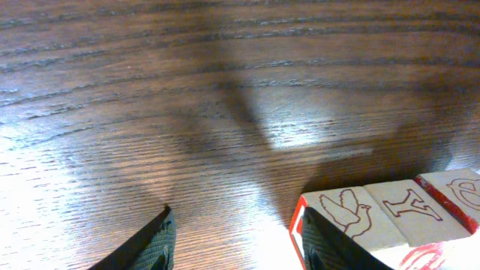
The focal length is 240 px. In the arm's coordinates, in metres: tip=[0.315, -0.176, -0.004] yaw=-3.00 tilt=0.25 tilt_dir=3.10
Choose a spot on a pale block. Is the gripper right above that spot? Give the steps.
Pale block: at (424, 221)
Going straight down, the gripper lands at: (233, 206)
Error right in the image ≈ 0.075 m
Error up in the image ≈ -0.004 m
Image right, in the arm's axes = (cos(yaw), sin(yaw)) = (cos(-3.00), sin(-3.00)) = (-0.990, -0.141)
Image up, in the arm's axes = (-sin(yaw), cos(yaw)) = (0.141, -0.990)
Move = error right × image right + error up × image up = 0.075 × (-0.990, -0.141) + (-0.004) × (0.141, -0.990) = (-0.075, -0.007) m
New position = tip + move = (0.315, -0.176) + (-0.075, -0.007) = (0.240, -0.183) m
Length of the move = √((-0.075)² + (-0.007)²) = 0.075 m
Lined up (within 0.02 m)? 0.075 ≥ 0.02, so no
